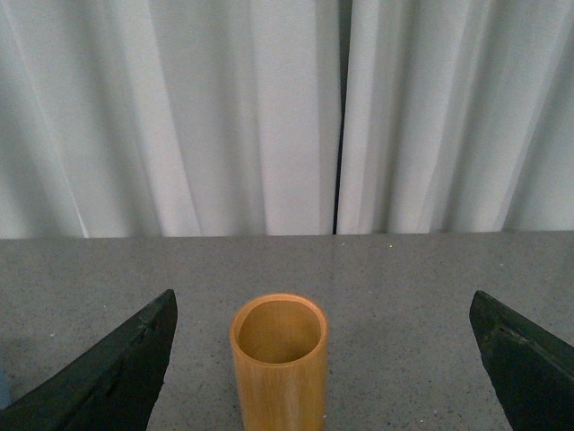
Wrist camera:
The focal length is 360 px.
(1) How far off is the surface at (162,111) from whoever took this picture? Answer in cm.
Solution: 54.0 cm
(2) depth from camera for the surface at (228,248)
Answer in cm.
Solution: 62.0 cm
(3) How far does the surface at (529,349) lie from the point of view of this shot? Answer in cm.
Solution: 7.8 cm
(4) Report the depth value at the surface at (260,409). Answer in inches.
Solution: 11.2 in
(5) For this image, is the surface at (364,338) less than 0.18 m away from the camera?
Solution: no
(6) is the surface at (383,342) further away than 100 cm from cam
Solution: no
